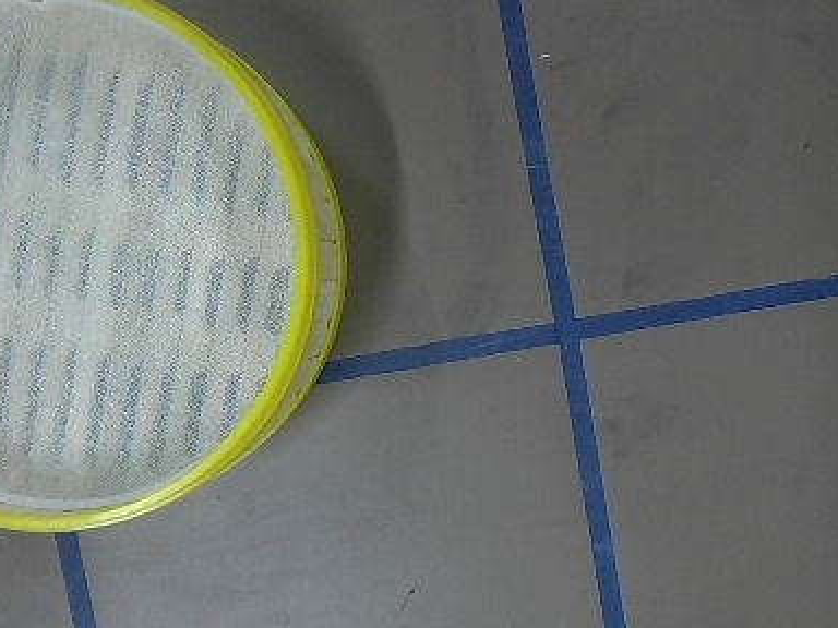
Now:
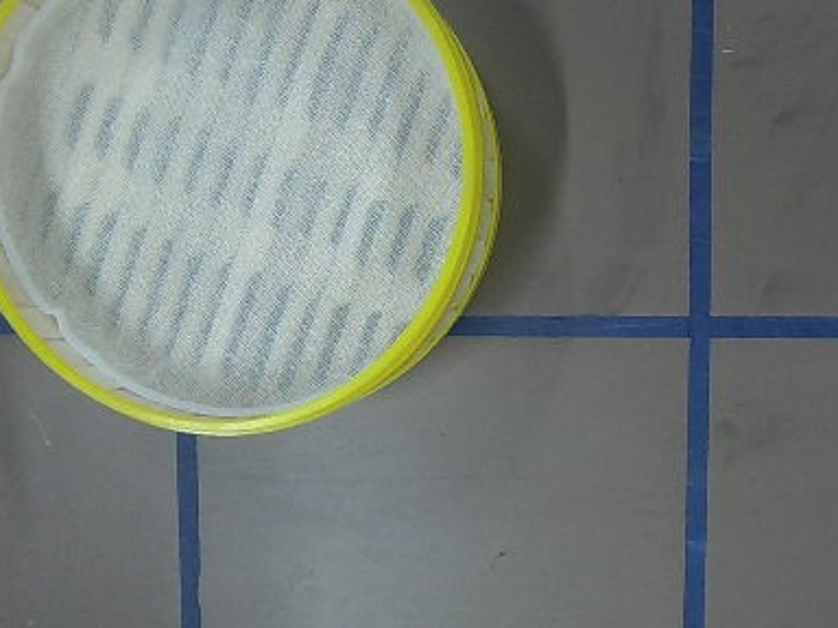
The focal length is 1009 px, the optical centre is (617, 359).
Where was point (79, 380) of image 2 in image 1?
out of view
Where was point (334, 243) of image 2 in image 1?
[179, 311]
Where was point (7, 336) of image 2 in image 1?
out of view
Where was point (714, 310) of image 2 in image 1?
[578, 312]
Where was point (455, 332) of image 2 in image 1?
[323, 379]
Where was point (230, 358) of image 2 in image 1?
[92, 447]
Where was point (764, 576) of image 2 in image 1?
[675, 564]
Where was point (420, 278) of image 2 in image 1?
[272, 331]
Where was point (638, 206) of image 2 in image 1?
[484, 222]
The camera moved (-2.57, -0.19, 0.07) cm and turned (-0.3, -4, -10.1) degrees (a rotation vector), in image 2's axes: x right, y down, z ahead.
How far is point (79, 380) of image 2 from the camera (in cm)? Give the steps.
Same point in image 1: out of view, so can't triangulate
Depth ≈ 41.3 cm
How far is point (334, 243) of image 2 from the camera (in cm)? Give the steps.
Same point in image 1: (179, 311)
Lens distortion: small
Corrected for the turn = (179, 311) rotated by (0.3, 4, 10.1) degrees = (275, 239)
Shift in x = 275 − 334 = -59 px
Pixels from centre = 275 − 617 = -342 px
Depth = (focal length × move right − pixels from centre × move ahead) ÷ shift = (1009 × (-2.57) − (-342) × 0.07) ÷ (-59) = (-2593.13 − (-23.94)) ÷ (-59) = -2569.19 ÷ (-59) = 43.5 cm
